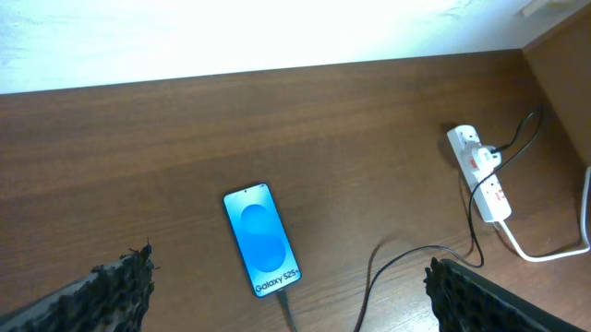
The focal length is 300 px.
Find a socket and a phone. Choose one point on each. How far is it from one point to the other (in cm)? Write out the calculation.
Socket: pixel (491, 201), depth ≈ 60.0 cm
Phone: pixel (271, 266), depth ≈ 44.2 cm
Difference in the image plane ≈ 43.7 cm
Depth difference = 60.0 − 44.2 = 15.8 cm
Straight-line distance = √(difference in the image plane² + depth difference²) = √(43.7² + 15.8²) = 46.5 cm
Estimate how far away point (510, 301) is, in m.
0.07
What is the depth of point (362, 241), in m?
0.51
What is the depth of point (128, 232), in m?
0.41
